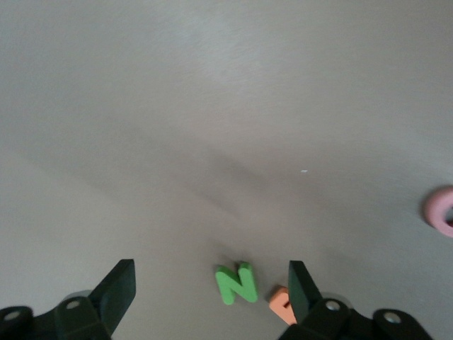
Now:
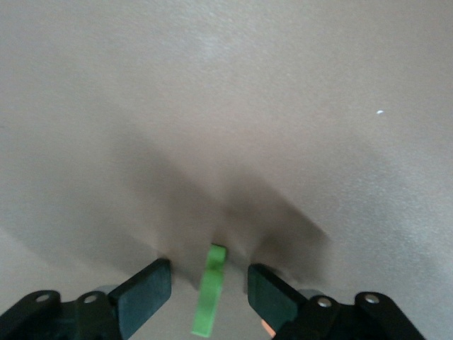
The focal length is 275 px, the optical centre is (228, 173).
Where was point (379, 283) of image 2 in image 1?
[338, 270]
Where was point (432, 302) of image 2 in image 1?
[375, 277]
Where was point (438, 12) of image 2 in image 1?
[318, 112]
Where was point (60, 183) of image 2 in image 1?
[138, 243]
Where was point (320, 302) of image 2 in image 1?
on the gripper
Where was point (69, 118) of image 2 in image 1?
[136, 207]
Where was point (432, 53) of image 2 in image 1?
[323, 133]
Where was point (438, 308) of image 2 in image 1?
[380, 280]
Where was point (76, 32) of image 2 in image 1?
[132, 163]
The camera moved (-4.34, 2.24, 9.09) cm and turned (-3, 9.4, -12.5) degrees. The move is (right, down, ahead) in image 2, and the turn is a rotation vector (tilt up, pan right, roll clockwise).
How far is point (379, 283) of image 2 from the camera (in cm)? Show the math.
Same point in image 1: (338, 270)
Lens distortion: small
Without the rotation = (338, 270) rotated by (3, -9.4, 12.5) degrees = (267, 266)
Shift in x = 267 - 379 = -112 px
Pixels from centre = 267 - 228 = 39 px
Depth = (focal length * move right - pixels from centre * move ahead) / shift = (275 * (-4.34) - 39 * 9.09) / (-112) = (-1193.5 - 354.51) / (-112) = -1548.01 / (-112) = 13.8 cm
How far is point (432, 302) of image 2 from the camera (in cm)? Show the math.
Same point in image 1: (375, 277)
Lens distortion: small
Without the rotation = (375, 277) rotated by (3, -9.4, 12.5) degrees = (298, 277)
Shift in x = 298 - 432 = -134 px
Pixels from centre = 298 - 228 = 70 px
Depth = (focal length * move right - pixels from centre * move ahead) / shift = (275 * (-4.34) - 70 * 9.09) / (-134) = (-1193.5 - 636.3) / (-134) = -1829.8 / (-134) = 13.7 cm
